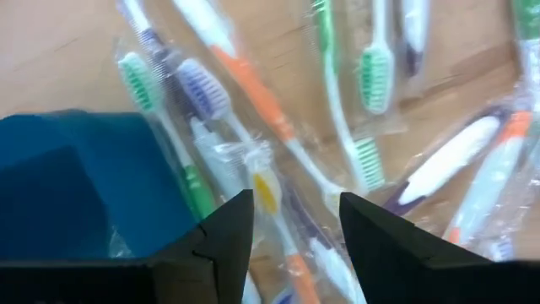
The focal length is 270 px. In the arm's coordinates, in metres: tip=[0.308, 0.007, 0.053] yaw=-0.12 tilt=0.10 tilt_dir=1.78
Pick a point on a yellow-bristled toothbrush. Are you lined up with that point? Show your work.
Yellow-bristled toothbrush: at (266, 193)
Where the gripper would land: (293, 169)
Offset right in the image ≈ -0.015 m
Offset up in the image ≈ -0.015 m
Image right, in the arm's axes = (cos(yaw), sin(yaw)) = (cos(-0.12), sin(-0.12)) = (0.993, -0.120)
Image up, in the arm's axes = (-sin(yaw), cos(yaw)) = (0.120, 0.993)
Move = offset right · image right + offset up · image up = -0.015 · (0.993, -0.120) + (-0.015) · (0.120, 0.993) = (-0.017, -0.013) m
New position = tip + move = (0.308, 0.007) + (-0.017, -0.013) = (0.291, -0.006) m
Length of the move = √((-0.017)² + (-0.013)²) = 0.021 m
Lined up (within 0.02 m)? 0.021 ≥ 0.02, so no
